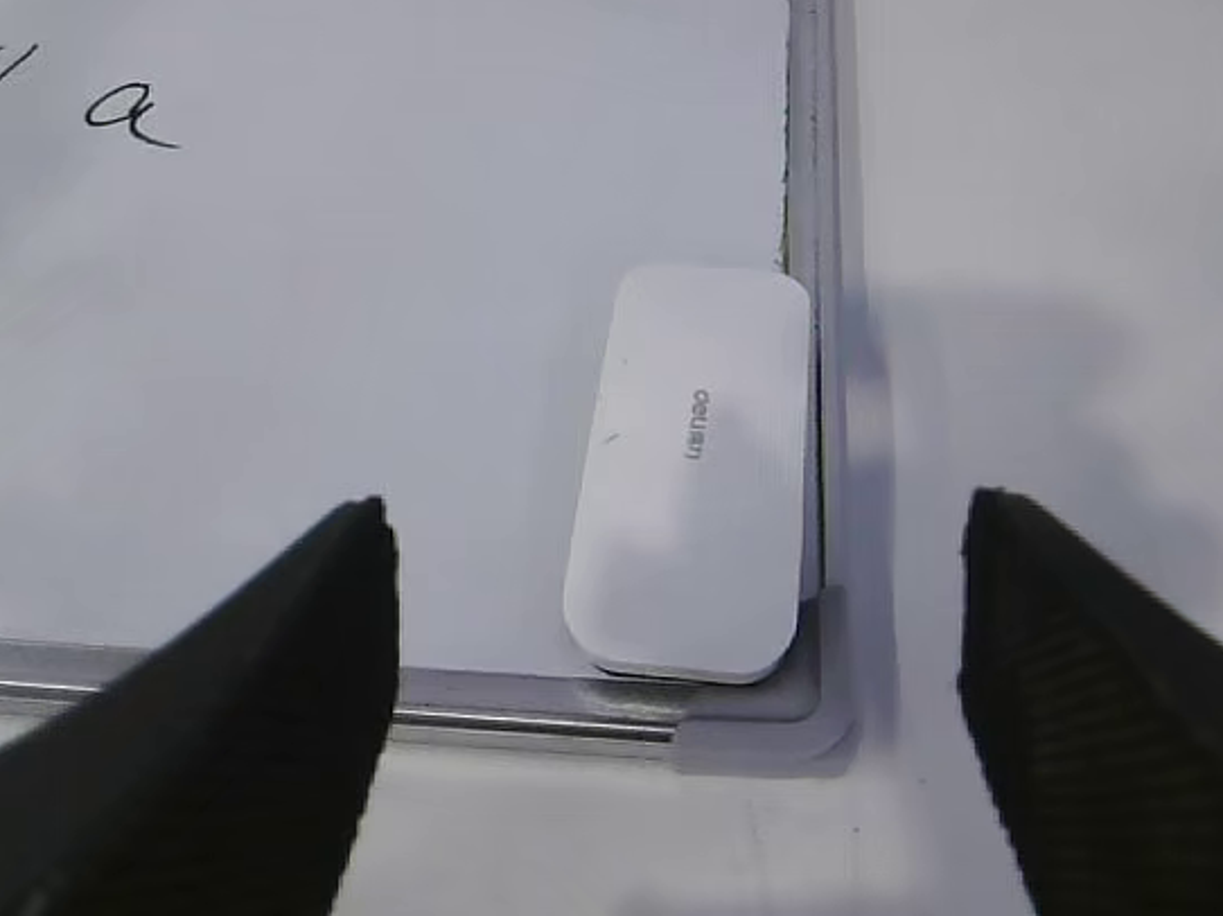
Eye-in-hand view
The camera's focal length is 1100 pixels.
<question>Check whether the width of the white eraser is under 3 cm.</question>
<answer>no</answer>
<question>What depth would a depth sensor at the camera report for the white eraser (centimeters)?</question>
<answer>30.4</answer>
